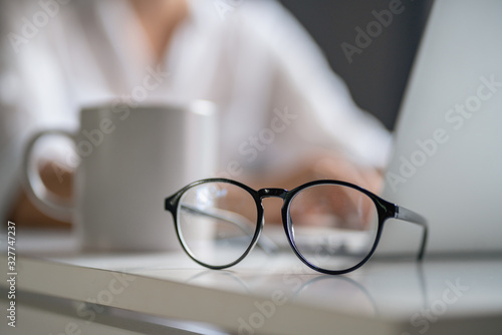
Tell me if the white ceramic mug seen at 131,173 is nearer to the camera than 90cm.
Yes.
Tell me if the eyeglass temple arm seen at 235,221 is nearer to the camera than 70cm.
Yes.
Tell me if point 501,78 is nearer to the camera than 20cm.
No.
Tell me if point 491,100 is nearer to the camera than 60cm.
Yes.
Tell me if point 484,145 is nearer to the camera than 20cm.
No.
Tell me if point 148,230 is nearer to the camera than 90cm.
Yes.
